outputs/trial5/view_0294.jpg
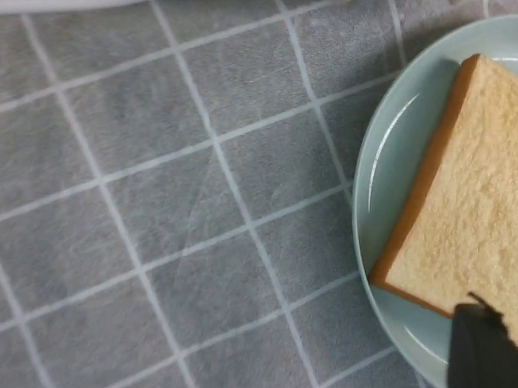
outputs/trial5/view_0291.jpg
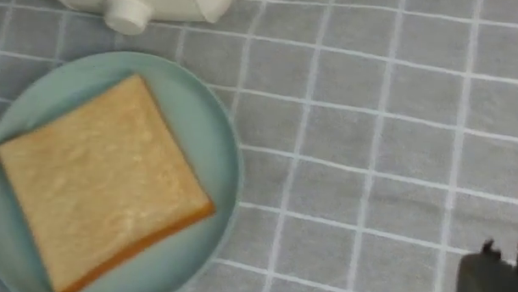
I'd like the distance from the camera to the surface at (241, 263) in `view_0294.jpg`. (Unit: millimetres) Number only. 226
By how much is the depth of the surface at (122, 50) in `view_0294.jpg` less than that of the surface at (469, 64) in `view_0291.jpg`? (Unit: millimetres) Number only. 303
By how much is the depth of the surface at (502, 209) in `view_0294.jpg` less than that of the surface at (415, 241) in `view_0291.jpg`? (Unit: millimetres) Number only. 247
